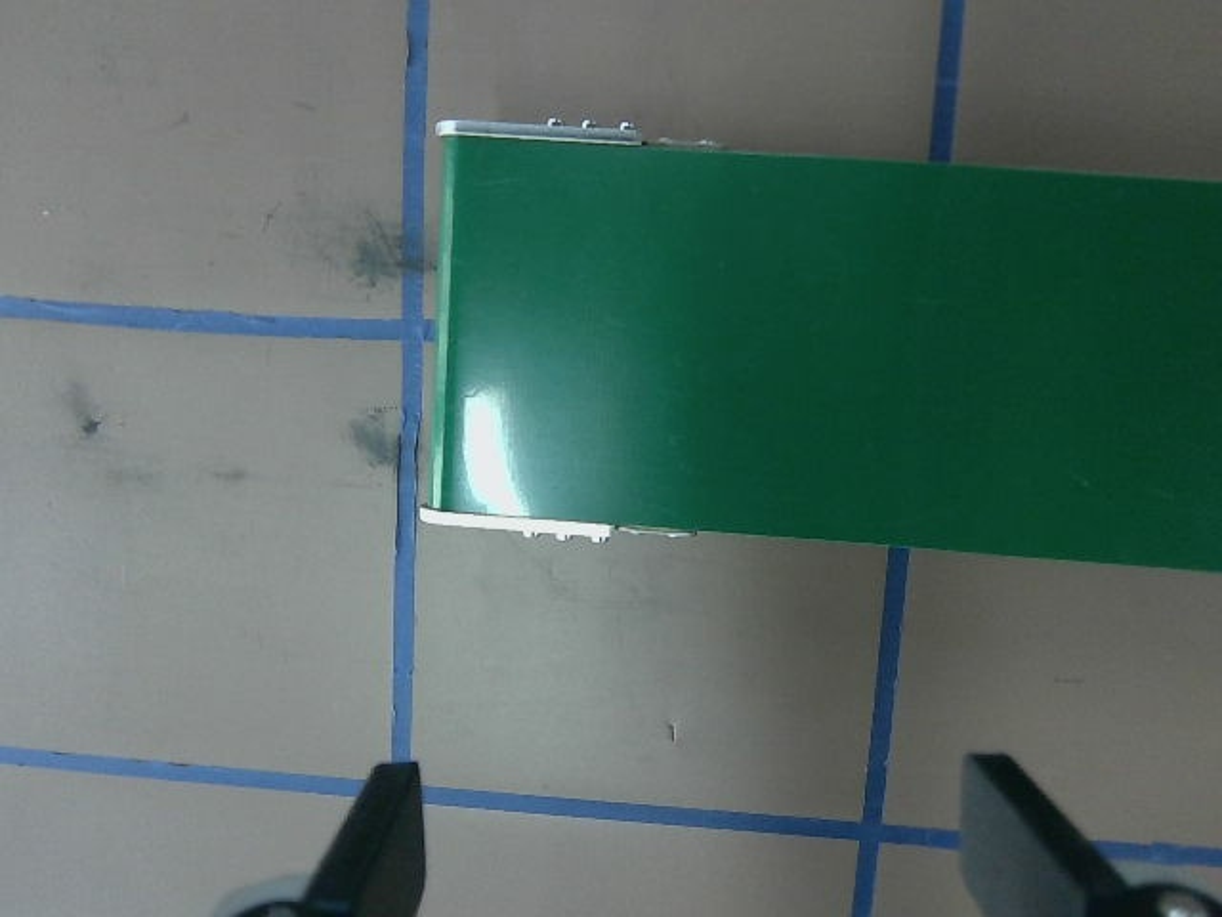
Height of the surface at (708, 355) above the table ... 7.0 cm
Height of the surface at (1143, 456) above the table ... 6.9 cm
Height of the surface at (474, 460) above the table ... 7.2 cm
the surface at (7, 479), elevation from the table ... 0.0 cm
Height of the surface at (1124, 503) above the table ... 7.0 cm
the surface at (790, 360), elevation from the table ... 7.0 cm
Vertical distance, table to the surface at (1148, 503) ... 6.9 cm
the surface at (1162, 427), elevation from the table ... 6.8 cm
